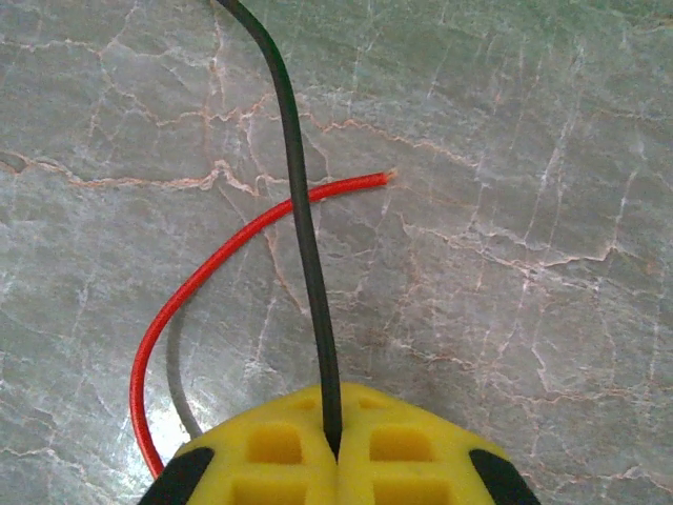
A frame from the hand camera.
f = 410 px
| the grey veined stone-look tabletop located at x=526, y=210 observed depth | 10.8 centimeters |
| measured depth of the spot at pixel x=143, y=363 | 10.7 centimeters |
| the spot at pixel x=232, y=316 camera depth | 11.1 centimeters |
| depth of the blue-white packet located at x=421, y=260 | Not visible |
